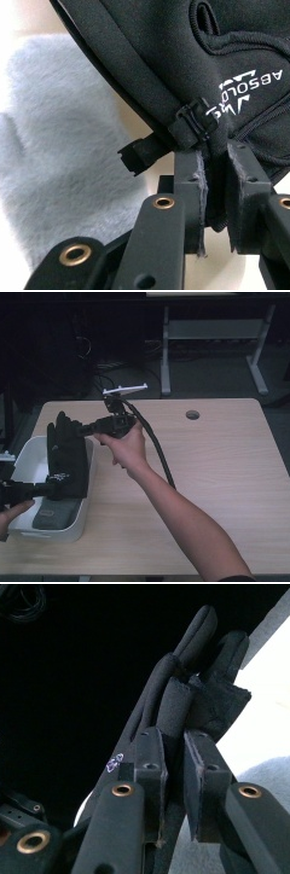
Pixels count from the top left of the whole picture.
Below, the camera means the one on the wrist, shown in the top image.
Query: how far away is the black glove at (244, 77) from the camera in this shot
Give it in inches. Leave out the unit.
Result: 4.1
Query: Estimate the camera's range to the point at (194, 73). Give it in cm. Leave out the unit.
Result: 9.1
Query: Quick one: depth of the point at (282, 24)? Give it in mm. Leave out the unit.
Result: 112
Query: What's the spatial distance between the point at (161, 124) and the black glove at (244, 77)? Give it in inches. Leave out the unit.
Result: 1.7
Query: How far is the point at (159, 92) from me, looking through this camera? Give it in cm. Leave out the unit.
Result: 9.2
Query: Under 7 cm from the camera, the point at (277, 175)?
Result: No.
